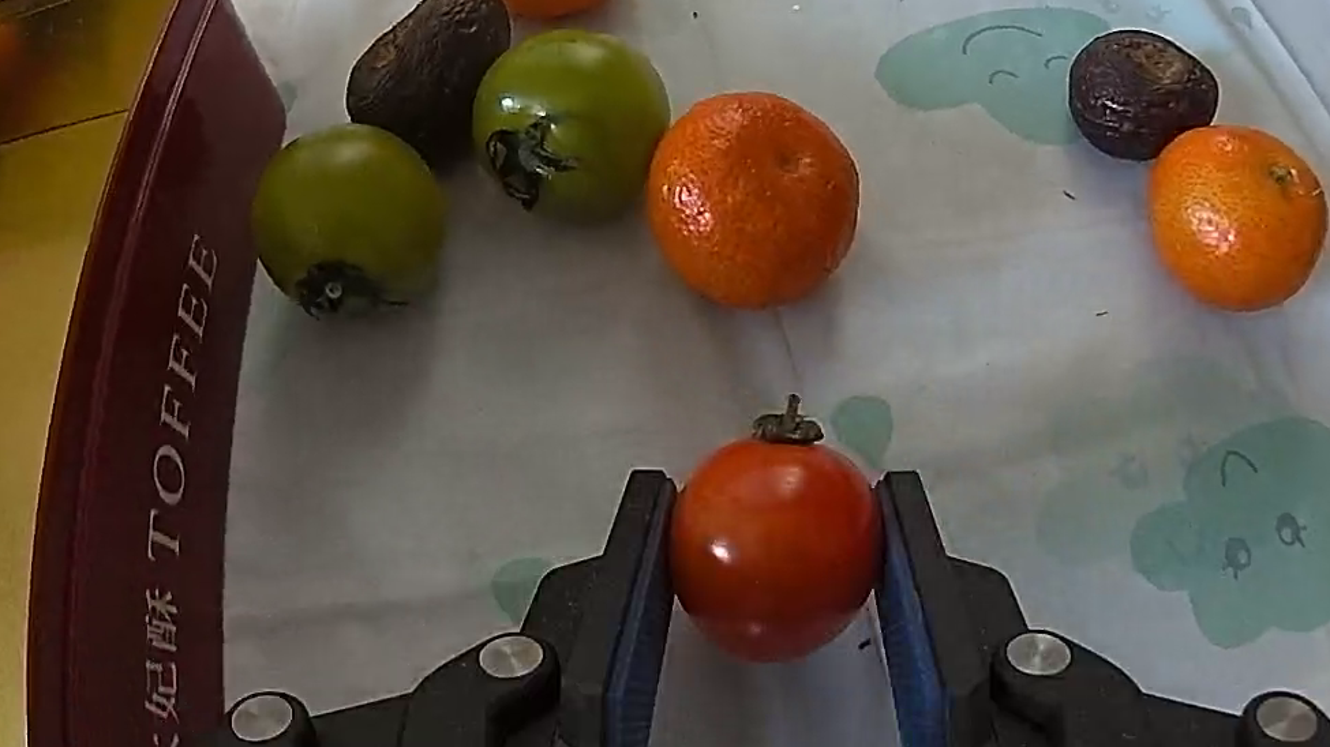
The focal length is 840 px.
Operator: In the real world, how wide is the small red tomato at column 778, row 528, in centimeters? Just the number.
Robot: 2.9
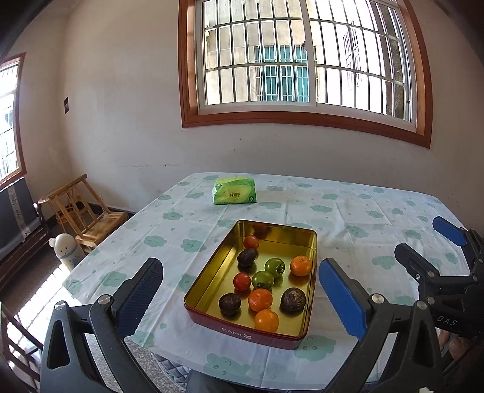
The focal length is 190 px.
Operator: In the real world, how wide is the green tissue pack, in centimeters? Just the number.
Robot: 8.2
